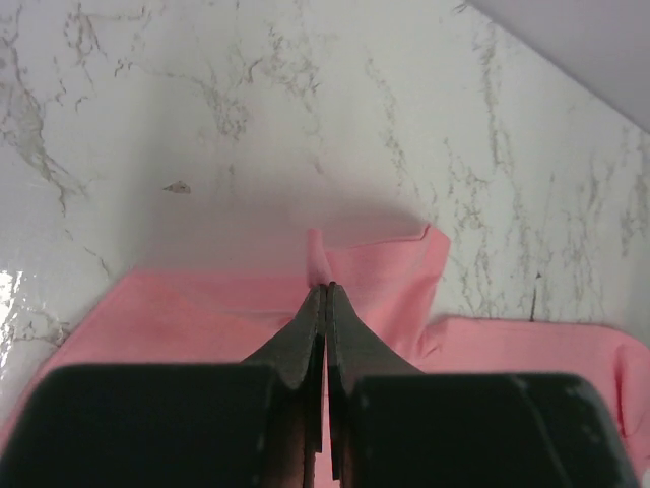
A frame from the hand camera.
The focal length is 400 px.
- straight-line distance pixel x=170, y=309 to pixel x=481, y=192 (cm): 23
- pixel x=622, y=196 z-depth (cm): 40
- dist pixel x=298, y=109 to pixel x=355, y=209 (cm): 7
- foreground pick, pixel x=298, y=109 vs pixel x=481, y=192: pixel x=298, y=109
- depth at pixel x=191, y=208 (cm): 19
